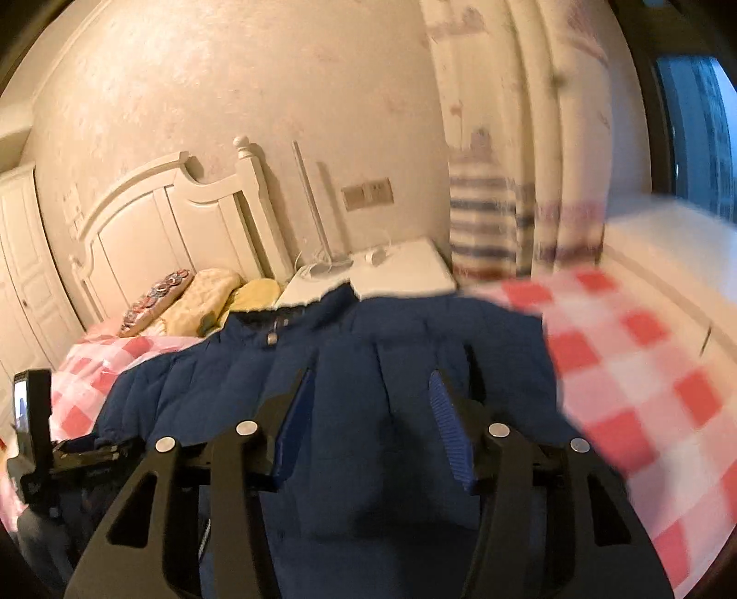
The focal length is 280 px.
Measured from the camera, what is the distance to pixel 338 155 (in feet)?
2.97

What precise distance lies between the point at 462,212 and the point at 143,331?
1.08 metres

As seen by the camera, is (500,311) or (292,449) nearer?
(292,449)

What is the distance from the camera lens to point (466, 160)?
626mm

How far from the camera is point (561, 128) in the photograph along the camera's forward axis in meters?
0.25

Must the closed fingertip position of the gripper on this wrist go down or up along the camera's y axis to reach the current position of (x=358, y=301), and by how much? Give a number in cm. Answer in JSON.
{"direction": "up", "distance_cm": 4.1}

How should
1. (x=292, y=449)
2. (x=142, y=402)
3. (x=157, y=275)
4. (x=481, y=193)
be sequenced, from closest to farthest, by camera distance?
1. (x=292, y=449)
2. (x=142, y=402)
3. (x=481, y=193)
4. (x=157, y=275)

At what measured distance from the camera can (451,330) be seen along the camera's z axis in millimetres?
238

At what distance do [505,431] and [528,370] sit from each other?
0.402 ft

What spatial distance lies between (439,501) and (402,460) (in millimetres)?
33

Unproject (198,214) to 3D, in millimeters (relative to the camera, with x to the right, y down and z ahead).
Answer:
(-695, -367, 951)

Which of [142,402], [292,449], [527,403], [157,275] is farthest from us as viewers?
[157,275]

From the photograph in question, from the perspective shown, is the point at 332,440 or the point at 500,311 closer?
the point at 332,440

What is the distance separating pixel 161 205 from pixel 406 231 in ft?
3.44

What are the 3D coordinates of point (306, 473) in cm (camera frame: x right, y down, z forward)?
(-3.7, 9.7, 13.9)

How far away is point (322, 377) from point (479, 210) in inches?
24.86

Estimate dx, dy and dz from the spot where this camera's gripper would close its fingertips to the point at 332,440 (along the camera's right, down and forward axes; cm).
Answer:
(-2.4, 4.4, 2.5)

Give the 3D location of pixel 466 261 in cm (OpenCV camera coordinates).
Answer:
(26.0, -11.8, 73.6)

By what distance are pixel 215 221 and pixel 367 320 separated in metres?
0.97

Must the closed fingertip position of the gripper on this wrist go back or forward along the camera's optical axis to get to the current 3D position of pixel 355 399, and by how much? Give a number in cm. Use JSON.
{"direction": "forward", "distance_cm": 5.5}

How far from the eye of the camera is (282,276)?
3.485 feet

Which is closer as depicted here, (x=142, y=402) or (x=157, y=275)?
(x=142, y=402)

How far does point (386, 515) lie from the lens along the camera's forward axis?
10.9 centimetres

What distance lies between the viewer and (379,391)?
0.18 m

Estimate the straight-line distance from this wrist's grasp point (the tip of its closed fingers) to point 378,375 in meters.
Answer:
0.07

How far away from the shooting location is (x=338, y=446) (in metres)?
0.15

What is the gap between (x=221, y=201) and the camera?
92.6 cm
